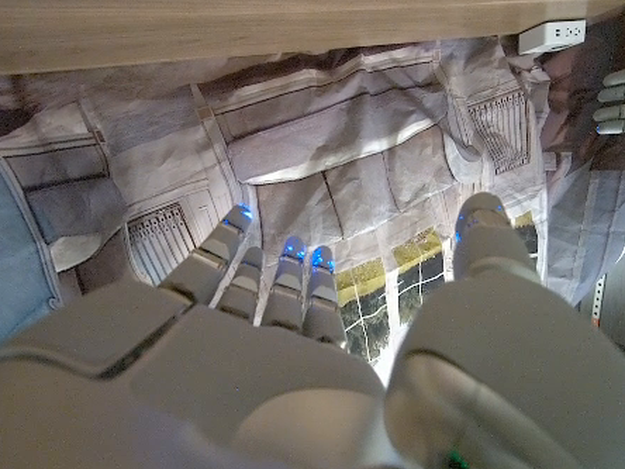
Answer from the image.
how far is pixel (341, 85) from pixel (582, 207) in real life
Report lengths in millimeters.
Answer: My estimate is 810mm.
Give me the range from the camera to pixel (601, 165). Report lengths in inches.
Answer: It's about 35.5in away.
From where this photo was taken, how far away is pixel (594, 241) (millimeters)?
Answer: It's 932mm away.
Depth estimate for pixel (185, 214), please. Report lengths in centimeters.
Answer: Close to 57.2cm.
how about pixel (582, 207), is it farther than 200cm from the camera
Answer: nope
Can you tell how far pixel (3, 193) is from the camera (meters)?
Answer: It's roughly 0.525m from the lens.
